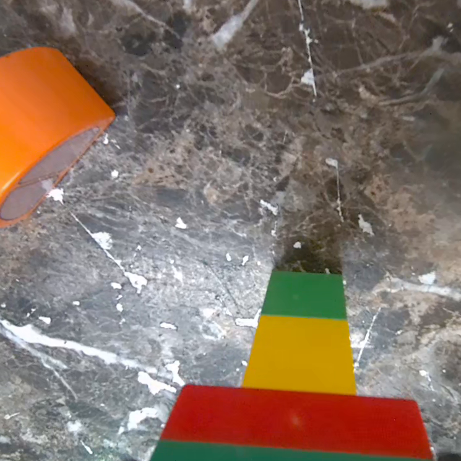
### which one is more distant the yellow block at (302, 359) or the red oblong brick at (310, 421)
Probably the yellow block.

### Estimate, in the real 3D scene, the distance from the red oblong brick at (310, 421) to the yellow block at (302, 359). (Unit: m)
About 0.03 metres, straight-line.

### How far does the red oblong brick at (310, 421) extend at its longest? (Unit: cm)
Around 6 centimetres long.

